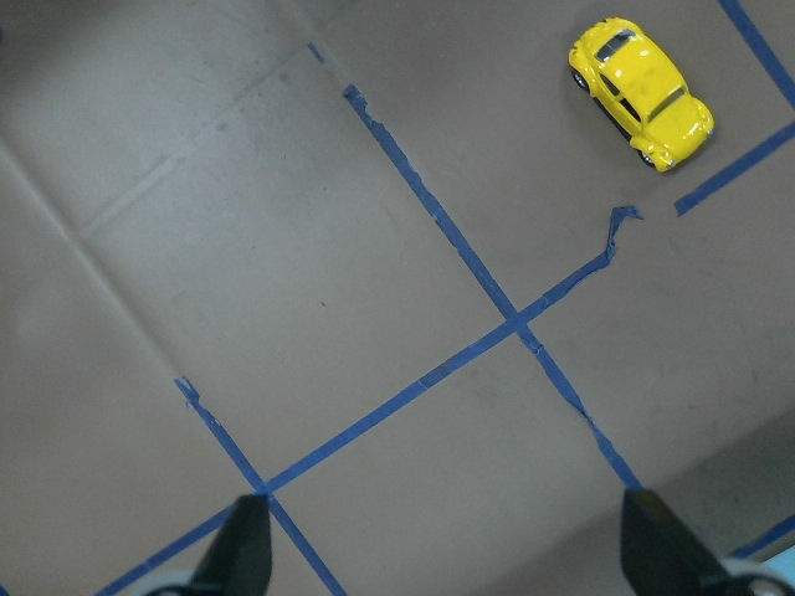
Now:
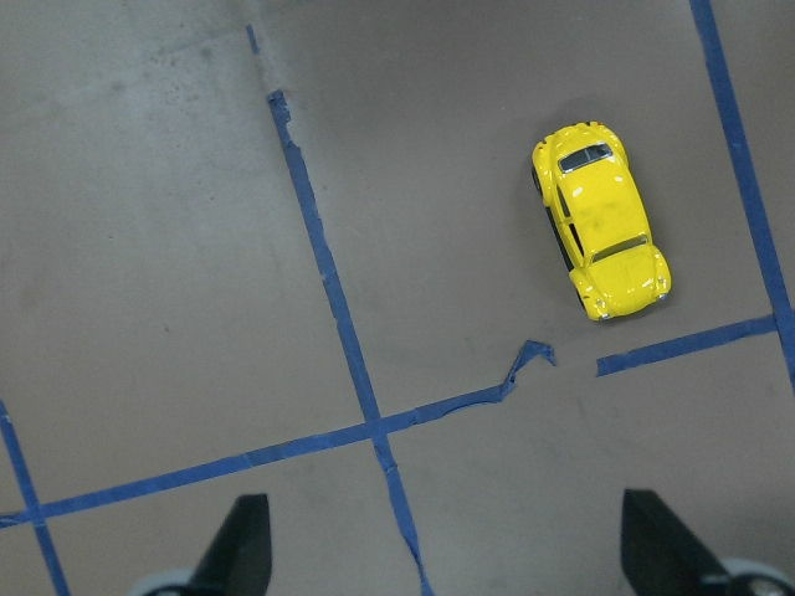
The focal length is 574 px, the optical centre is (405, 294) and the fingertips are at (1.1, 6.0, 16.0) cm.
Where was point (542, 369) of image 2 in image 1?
[633, 226]
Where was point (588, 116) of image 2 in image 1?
[600, 16]
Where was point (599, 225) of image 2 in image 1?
[645, 90]
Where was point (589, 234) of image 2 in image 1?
[639, 100]
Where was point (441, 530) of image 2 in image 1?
[596, 384]
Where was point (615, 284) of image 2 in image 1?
[672, 135]
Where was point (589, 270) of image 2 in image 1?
[647, 130]
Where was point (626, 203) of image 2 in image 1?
[660, 65]
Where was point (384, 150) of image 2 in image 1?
[449, 101]
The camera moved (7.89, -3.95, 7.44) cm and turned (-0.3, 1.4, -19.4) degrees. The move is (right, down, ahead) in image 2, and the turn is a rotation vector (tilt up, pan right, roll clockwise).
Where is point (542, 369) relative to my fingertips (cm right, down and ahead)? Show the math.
In image 1: (633, 226)
Lens distortion: small
Without the rotation = (633, 226) rotated by (0.3, -1.4, 19.4) degrees = (627, 300)
Parallax in x = 627 − 542 = 85 px
Pixels from centre = 627 − 405 = 222 px
Depth = (focal length × move right − pixels from centre × move ahead) / parallax = (574 × 7.89 − 222 × 7.44) / 85 = (4528.86 − 1651.68) / 85 = 2877.18 / 85 = 33.8 cm
Right of the camera = (x − centre x) × depth / focal length = (542 − 405) × 33.8 / 574 = 8.1 cm
Down from the camera = (y − centre y) × depth / focal length = (369 − 294) × 33.8 / 574 = 4.4 cm
Offset = (right, down, depth) − fingertips = (8.1, 4.4, 33.8) − (1.1, 6.0, 16.0) = (7.0, -1.6, 17.8) cm
Would the fingertips close on that exact spot? no
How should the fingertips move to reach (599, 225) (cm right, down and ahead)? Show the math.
In image 1: (645, 90)
Lens distortion: small
Without the rotation = (645, 90) rotated by (0.3, -1.4, 19.4) degrees = (683, 177)
Parallax in x = 683 − 599 = 84 px
Pixels from centre = 683 − 405 = 278 px
Depth = (focal length × move right − pixels from centre × move ahead) / parallax = (574 × 7.89 − 278 × 7.44) / 84 = (4528.86 − 2068.32) / 84 = 2460.54 / 84 = 29.3 cm
Right of the camera = (x − centre x) × depth / focal length = (599 − 405) × 29.3 / 574 = 9.9 cm
Down from the camera = (y − centre y) × depth / focal length = (225 − 294) × 29.3 / 574 = -3.5 cm
Offset = (right, down, depth) − fingertips = (9.9, -3.5, 29.3) − (1.1, 6.0, 16.0) = (8.8, -9.5, 13.3) cm
Would the fingertips close on that exact spot? no
